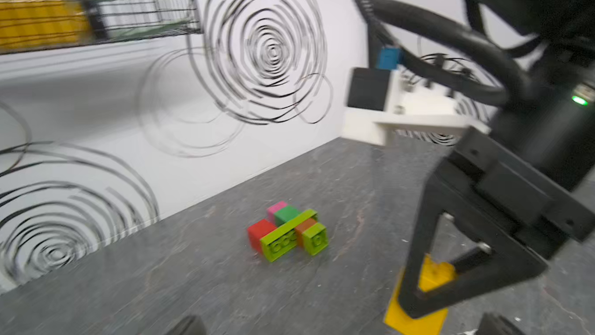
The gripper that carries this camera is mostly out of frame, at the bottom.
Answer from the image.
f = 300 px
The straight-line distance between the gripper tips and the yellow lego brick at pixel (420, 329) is 11 centimeters.
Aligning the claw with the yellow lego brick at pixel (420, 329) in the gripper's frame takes 5 centimeters right and 8 centimeters down.
